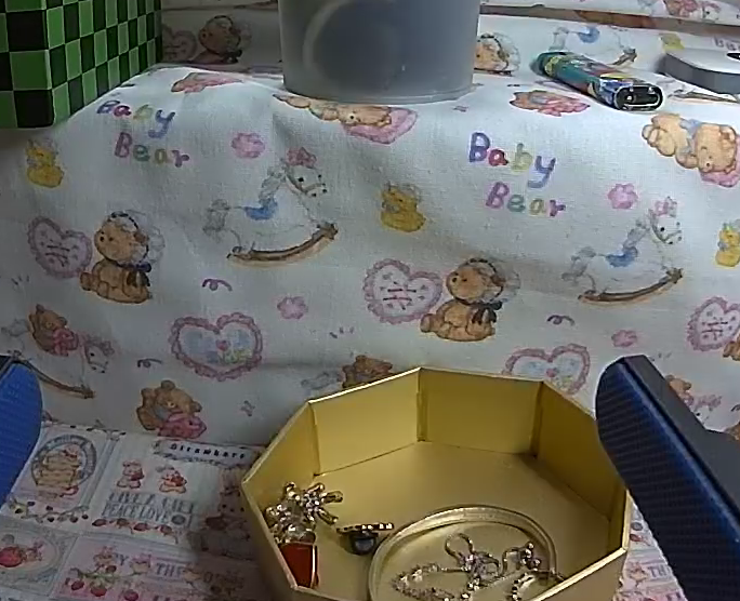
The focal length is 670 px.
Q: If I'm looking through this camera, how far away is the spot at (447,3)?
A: 21.4 centimeters
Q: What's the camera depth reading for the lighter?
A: 23.9 centimeters
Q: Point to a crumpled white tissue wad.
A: This photo doesn't show any crumpled white tissue wad.
